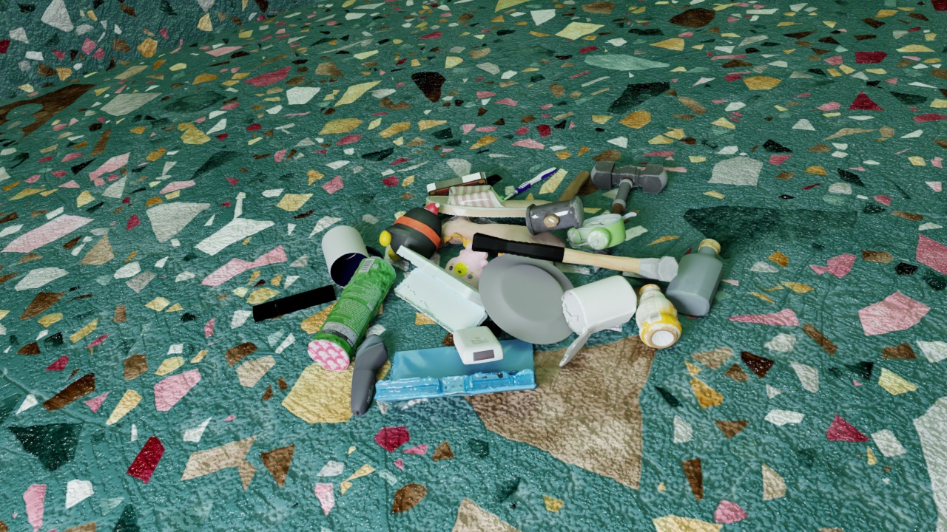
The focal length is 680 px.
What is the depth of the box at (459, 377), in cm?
102.7
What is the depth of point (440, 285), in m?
1.125
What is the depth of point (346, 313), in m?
1.123
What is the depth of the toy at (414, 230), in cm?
128.4
